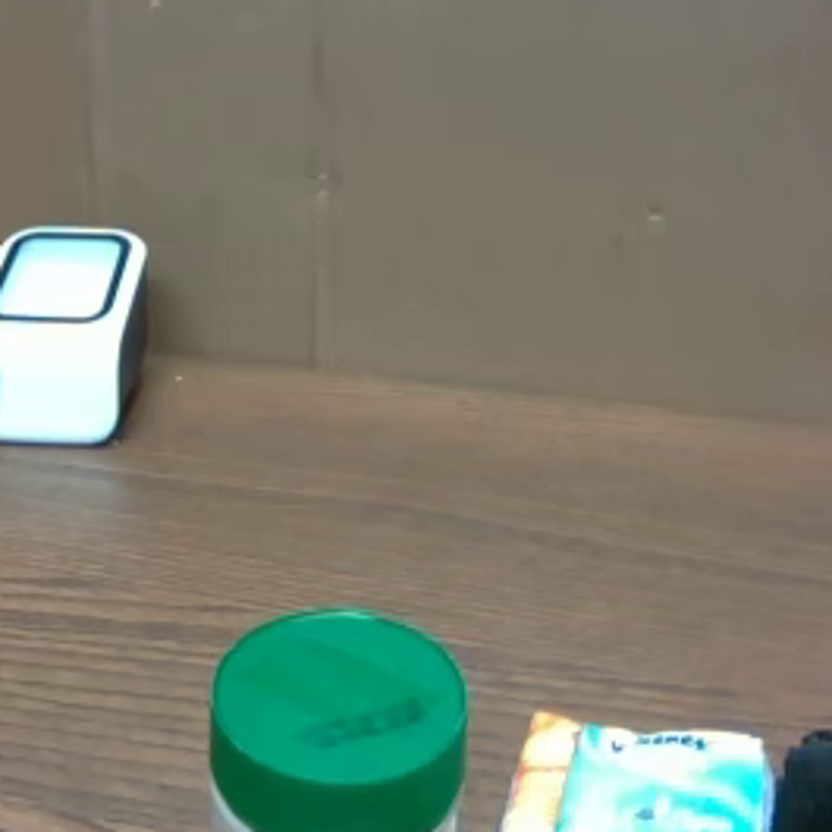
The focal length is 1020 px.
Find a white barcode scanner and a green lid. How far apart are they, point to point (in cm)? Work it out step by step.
White barcode scanner: pixel (48, 340), depth ≈ 53.8 cm
Green lid: pixel (343, 707), depth ≈ 25.4 cm
Difference across the image ≈ 17.9 cm
Depth difference = 53.8 − 25.4 = 28.4 cm
Distance = √(difference across the image² + depth difference²) = √(17.9² + 28.4²) = 33.6 cm
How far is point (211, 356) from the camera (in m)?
0.67
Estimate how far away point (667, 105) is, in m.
0.54
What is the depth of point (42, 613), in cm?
42.1
